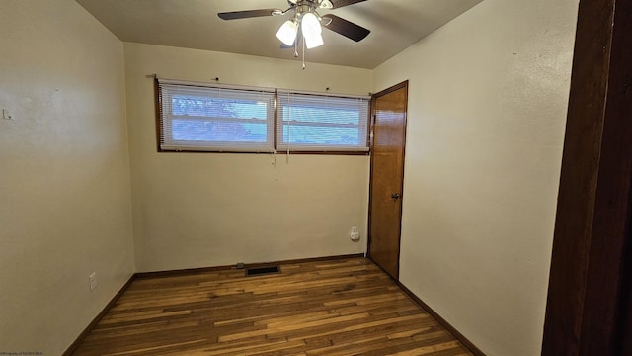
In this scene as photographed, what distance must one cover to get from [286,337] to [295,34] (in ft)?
6.92

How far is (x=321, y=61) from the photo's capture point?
9.68 ft

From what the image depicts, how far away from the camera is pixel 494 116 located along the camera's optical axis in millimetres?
1679

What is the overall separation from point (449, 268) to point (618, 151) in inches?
77.1

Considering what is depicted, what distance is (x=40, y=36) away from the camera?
152cm

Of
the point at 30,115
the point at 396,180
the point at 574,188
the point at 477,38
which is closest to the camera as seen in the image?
the point at 574,188

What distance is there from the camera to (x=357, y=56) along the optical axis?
278 cm

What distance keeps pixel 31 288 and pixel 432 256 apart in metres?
2.69

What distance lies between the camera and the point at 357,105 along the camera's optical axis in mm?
3186

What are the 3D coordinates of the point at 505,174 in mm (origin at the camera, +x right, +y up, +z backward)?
(1161, 21, -1611)

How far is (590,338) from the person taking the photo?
1.34 feet

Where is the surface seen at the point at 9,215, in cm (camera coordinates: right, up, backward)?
(-155, -19, -132)

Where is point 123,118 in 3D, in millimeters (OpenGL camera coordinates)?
(-1833, 570, -2504)

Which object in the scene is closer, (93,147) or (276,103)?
(93,147)

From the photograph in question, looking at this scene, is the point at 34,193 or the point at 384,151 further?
the point at 384,151

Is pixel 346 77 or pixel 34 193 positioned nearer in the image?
pixel 34 193

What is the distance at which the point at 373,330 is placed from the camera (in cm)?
202

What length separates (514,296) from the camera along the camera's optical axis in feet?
5.12

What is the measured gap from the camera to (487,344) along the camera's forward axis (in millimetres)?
1736

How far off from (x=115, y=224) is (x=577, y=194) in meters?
2.96

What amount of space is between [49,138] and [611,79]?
237 cm

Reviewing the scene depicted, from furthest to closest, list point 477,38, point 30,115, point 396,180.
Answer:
point 396,180, point 477,38, point 30,115

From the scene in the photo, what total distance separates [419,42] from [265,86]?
62.1 inches
